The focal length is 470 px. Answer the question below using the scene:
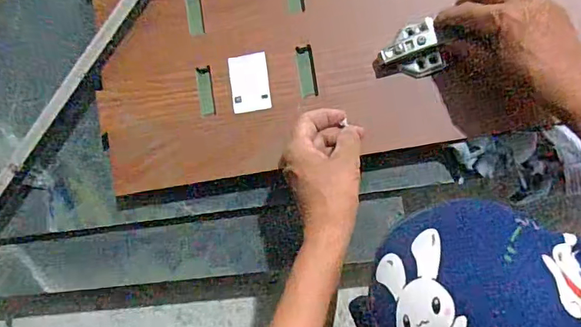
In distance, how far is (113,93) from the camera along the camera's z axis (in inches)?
20.21

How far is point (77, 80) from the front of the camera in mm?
507

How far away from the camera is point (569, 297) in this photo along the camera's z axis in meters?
0.233

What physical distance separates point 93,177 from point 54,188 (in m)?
0.052

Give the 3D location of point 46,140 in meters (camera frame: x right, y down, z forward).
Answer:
(-0.271, -0.025, 0.523)

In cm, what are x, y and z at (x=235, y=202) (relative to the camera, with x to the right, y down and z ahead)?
(-6.1, 4.3, 52.9)

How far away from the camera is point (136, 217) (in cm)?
54.9

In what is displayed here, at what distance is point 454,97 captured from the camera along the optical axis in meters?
0.451

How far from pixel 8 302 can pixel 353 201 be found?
0.486m

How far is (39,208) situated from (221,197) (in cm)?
21.7

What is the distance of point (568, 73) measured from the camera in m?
0.371

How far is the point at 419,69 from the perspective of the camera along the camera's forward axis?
17.97 inches

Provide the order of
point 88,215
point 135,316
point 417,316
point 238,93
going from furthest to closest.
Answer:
1. point 135,316
2. point 88,215
3. point 238,93
4. point 417,316

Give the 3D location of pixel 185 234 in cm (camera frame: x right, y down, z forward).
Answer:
(-12.3, 8.4, 55.3)

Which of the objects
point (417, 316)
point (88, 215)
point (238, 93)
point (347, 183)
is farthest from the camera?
point (88, 215)

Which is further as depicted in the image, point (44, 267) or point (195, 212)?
point (44, 267)

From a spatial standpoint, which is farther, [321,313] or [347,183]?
[347,183]

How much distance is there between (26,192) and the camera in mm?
534

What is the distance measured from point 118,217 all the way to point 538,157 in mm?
449

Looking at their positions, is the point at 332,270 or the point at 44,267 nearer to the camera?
the point at 332,270

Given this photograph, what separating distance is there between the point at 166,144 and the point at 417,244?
1.122 feet

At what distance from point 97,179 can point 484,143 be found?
417 mm

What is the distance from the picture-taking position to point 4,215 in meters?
0.530
